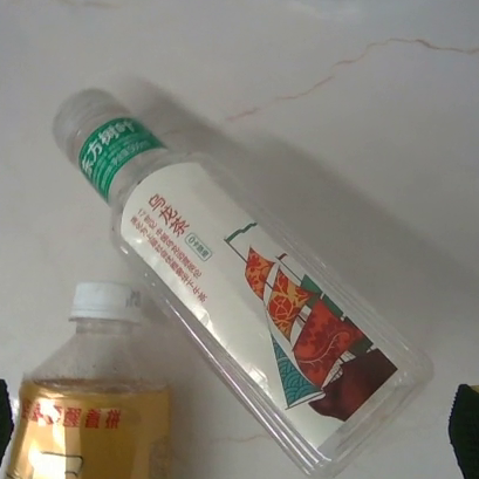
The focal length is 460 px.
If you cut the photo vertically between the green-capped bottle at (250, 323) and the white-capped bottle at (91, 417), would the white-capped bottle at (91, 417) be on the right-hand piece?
No.
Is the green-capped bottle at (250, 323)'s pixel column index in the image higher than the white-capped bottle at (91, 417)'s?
Yes.
